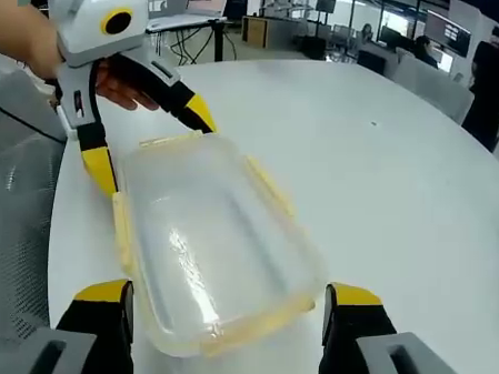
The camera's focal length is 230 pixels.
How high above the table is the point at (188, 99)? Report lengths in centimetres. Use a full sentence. The point at (188, 99) is 10.2 centimetres above the table.
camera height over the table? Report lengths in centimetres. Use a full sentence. The camera is 19.1 centimetres above the table.
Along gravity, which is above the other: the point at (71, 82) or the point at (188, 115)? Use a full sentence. The one that's higher is the point at (71, 82).
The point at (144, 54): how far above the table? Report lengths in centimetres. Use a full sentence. Relative to the table, the height of the point at (144, 54) is 14.6 centimetres.
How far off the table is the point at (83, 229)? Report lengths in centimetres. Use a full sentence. Measured up from the table, the point at (83, 229) is at 0.0 centimetres.
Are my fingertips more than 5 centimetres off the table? yes
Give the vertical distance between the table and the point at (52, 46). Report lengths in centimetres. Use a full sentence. The point at (52, 46) is 17.8 centimetres above the table.
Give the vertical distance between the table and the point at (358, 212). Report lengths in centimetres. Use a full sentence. Relative to the table, the height of the point at (358, 212) is 0.0 centimetres.
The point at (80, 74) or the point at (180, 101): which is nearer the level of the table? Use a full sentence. The one that's lower is the point at (180, 101).
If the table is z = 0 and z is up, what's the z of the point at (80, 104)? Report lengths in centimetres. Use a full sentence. Relative to the table, the height of the point at (80, 104) is 12.4 centimetres.
